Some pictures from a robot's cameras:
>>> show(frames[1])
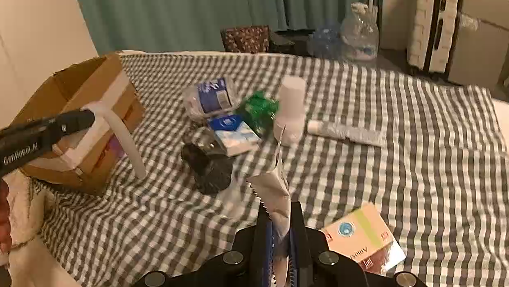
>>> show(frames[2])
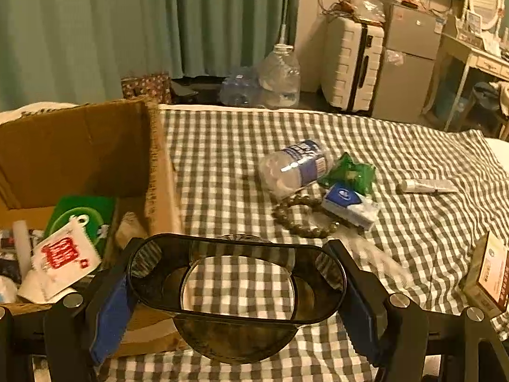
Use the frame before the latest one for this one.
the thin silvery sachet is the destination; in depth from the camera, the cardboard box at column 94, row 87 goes closer
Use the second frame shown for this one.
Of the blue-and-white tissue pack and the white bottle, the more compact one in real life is the blue-and-white tissue pack.
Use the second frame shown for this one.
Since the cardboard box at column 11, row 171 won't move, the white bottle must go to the left in the image to meet it.
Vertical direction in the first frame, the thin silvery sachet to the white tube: up.
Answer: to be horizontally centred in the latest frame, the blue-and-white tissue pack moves left.
